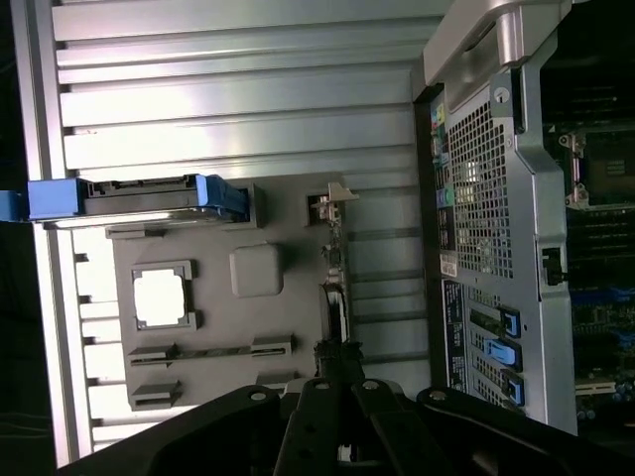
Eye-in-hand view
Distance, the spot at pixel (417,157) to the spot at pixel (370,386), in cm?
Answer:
roughly 28.3cm
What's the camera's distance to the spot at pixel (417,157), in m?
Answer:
That's 0.356m.
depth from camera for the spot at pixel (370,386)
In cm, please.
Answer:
11.1cm.
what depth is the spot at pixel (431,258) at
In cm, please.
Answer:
35.7cm from the camera.
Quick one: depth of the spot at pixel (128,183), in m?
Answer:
The depth is 0.214m.
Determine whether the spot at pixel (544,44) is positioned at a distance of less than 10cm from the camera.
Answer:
nope
